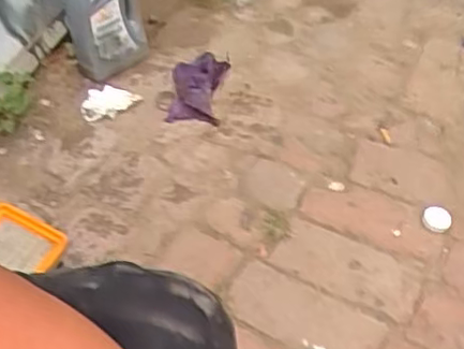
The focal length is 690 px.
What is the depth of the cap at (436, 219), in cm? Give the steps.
Endpoints: (421, 219), (452, 219)
Physical size ≈ 5.1 cm
Size in the image = 452 - 421 = 31 px
Distance from the camera = focal length × physical size / size in the image = 690 × 5.1 / 31 = 113.5 cm
